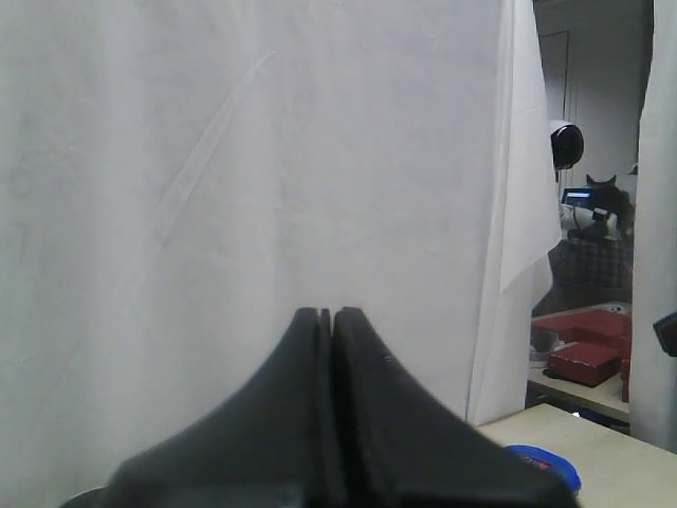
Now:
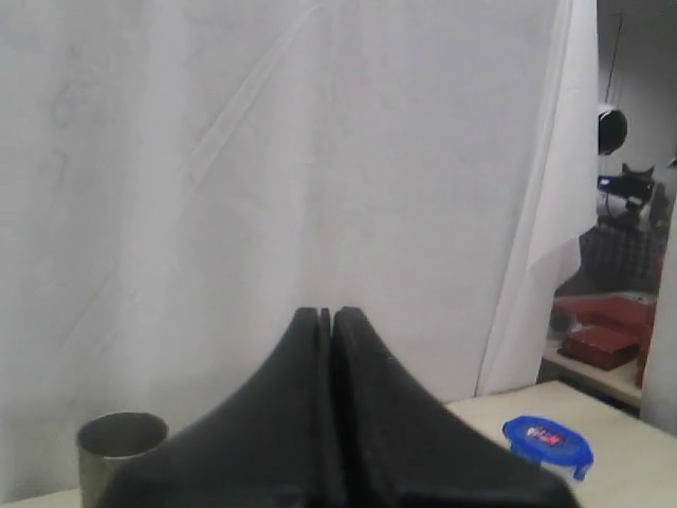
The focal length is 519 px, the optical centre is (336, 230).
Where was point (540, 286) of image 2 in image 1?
[516, 308]
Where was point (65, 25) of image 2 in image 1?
[19, 98]
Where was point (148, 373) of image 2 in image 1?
[126, 439]
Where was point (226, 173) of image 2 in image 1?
[193, 226]
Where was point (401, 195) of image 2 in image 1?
[370, 232]
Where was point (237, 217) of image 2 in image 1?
[207, 269]
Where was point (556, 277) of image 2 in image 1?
[531, 297]
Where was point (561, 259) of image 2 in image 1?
[533, 278]
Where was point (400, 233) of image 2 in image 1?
[373, 269]
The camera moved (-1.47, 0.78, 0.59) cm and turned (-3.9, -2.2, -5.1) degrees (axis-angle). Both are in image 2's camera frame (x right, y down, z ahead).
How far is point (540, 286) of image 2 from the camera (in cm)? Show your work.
Same point in image 1: (516, 308)
Lens distortion: small
With the camera's turn undone = (516, 308) rotated by (3.9, 2.2, 5.1) degrees = (531, 290)
Disparity in x = 531 - 540 = -9 px, too small to triangulate
Estimated depth ~ 105.9 cm
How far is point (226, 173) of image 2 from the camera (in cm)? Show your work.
Same point in image 1: (193, 226)
Lens distortion: small
With the camera's turn undone = (193, 226) rotated by (3.9, 2.2, 5.1) degrees = (216, 179)
Disparity in x = 216 - 226 = -10 px
Pixels from centre = 216 - 336 = -120 px
Depth = (focal length * move right - pixels from centre * move ahead) / disparity = (519 * (-1.47) - (-120) * 0.59) / (-10) = (-762.93 - (-70.8)) / (-10) = -692.13 / (-10) = 69.2 cm
